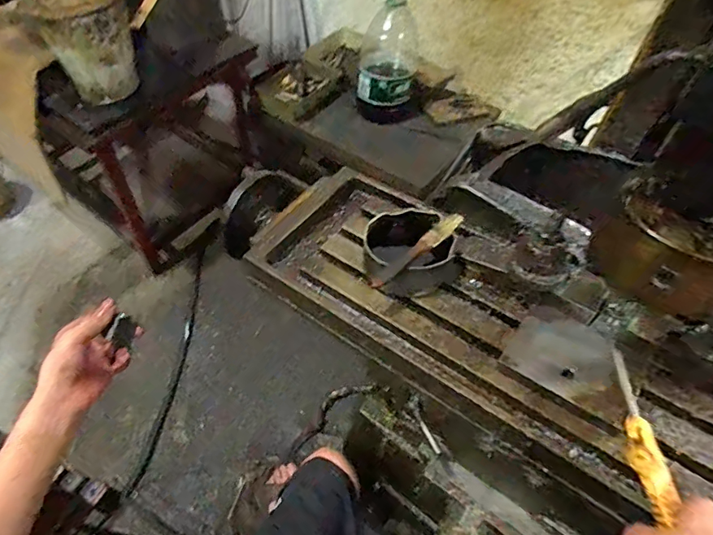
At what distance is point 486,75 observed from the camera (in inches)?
68.78

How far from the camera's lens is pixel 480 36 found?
1697 mm

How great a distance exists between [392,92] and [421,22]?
18.13 inches

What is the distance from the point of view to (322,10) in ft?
6.680

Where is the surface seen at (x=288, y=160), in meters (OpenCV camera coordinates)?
(-0.259, -0.388, 1.721)

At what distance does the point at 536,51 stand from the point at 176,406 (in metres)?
1.589

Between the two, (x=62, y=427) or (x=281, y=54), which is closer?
(x=62, y=427)

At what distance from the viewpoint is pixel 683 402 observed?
543 mm

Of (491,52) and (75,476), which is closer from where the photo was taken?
(75,476)

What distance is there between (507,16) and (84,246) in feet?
5.620

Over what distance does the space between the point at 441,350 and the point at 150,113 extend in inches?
50.44

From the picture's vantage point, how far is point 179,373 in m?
1.451

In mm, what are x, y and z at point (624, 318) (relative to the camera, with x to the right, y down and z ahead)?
(285, 57, 558)

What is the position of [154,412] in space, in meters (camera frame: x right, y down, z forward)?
(-0.619, 0.446, 1.359)

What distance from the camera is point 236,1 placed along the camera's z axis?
1.927 meters

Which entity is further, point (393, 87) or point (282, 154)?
point (282, 154)

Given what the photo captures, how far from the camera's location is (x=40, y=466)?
0.394 meters

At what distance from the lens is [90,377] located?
1.458 feet

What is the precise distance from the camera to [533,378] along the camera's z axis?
54.2 centimetres

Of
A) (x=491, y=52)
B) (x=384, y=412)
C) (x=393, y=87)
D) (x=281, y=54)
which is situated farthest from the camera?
(x=281, y=54)

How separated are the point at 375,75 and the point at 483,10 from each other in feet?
1.448

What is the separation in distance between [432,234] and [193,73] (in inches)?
46.39

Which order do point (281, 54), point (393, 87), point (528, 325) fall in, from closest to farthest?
point (528, 325) < point (393, 87) < point (281, 54)
